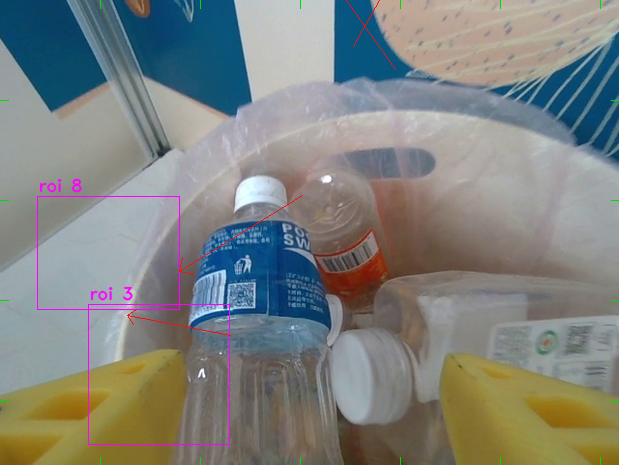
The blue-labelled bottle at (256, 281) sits 6.3 inches from the camera.
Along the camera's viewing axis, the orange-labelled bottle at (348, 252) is 9.0 inches out.
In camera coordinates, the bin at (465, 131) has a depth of 9.1 inches.
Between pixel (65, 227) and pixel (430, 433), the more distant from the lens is pixel (65, 227).
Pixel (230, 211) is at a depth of 8.5 inches.
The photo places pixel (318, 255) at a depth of 8.9 inches.
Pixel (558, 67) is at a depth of 9.7 inches.
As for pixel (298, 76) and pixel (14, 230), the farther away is pixel (14, 230).
